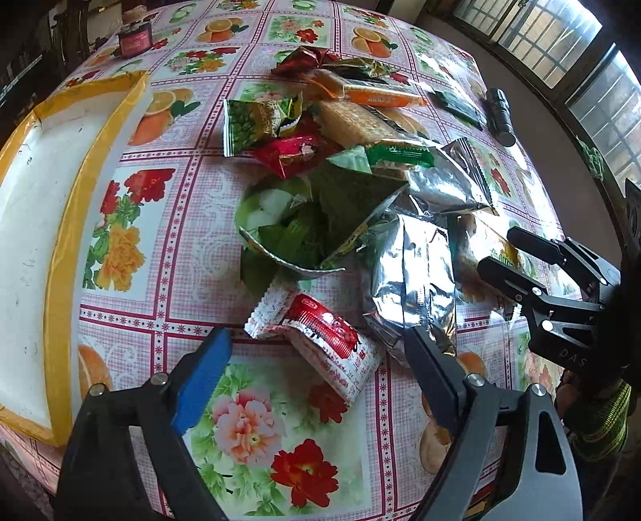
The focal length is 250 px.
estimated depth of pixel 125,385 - 8.9 cm
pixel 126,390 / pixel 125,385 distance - 5.2 cm
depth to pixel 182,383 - 6.6 cm
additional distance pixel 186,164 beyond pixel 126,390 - 8.5 cm
